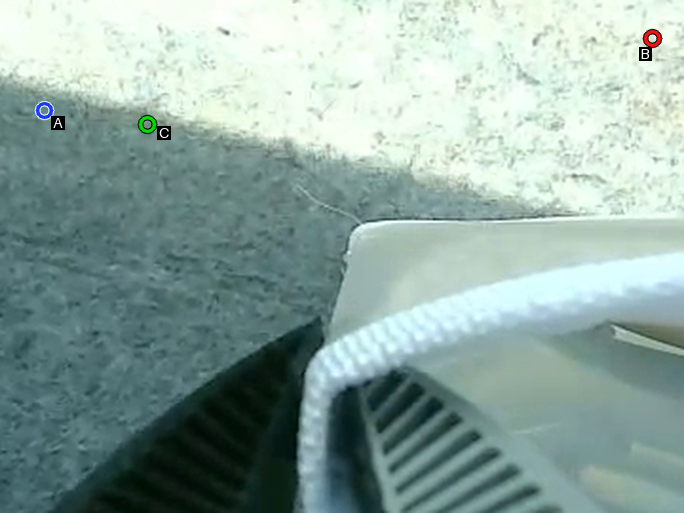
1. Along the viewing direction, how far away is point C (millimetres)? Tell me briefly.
About 308 millimeters from the camera.
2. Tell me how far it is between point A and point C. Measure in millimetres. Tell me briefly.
Looks like 38 millimeters.
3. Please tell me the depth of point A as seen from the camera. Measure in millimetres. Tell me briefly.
Maybe 310 millimeters.
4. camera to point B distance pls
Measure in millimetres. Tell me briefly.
That's 310 millimeters.
